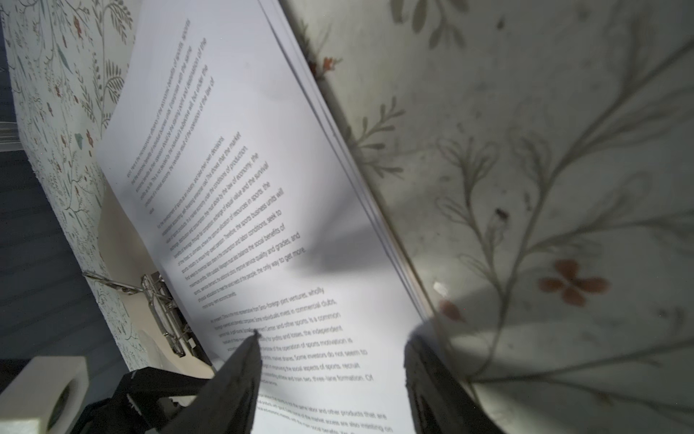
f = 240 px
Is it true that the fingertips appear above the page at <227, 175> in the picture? No.
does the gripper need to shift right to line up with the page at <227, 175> No.
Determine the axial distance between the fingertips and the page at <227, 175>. 5.7 cm.
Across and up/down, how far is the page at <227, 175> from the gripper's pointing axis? Left 5.3 cm, up 4.7 cm.
